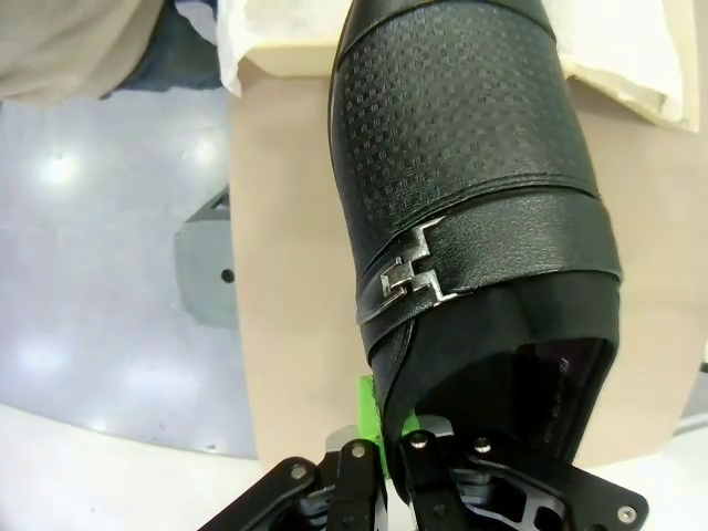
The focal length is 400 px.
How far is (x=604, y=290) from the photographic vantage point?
0.302 feet

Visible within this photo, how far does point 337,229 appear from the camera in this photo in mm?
354

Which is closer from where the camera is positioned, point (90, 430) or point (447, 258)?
point (447, 258)

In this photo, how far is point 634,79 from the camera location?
205 mm

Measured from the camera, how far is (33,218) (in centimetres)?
117.8

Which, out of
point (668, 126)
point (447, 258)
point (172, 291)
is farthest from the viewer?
point (172, 291)

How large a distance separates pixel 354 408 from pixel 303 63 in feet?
1.103

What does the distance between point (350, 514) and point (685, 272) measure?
18.93 inches

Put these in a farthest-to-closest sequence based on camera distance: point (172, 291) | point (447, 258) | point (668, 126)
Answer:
point (172, 291) → point (668, 126) → point (447, 258)

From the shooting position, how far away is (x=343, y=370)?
0.402 m

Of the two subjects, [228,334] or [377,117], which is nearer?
[377,117]

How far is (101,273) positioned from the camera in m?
1.259

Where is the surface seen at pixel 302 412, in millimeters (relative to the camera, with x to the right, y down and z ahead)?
(-65, 136, 421)

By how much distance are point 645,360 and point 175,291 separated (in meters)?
1.319

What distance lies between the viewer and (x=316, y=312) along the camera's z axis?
381 mm

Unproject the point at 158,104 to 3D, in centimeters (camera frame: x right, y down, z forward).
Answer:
(-65.0, -58.5, 107.2)

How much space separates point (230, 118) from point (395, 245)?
0.288 metres

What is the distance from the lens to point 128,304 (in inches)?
51.02

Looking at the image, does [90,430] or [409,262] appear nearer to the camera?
[409,262]

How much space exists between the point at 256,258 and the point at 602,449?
0.501 m

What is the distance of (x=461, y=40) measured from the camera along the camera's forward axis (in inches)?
3.83

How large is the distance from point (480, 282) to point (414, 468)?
0.158 feet

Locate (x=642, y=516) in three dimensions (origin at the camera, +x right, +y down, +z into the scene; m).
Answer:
(0.061, 0.050, 0.061)
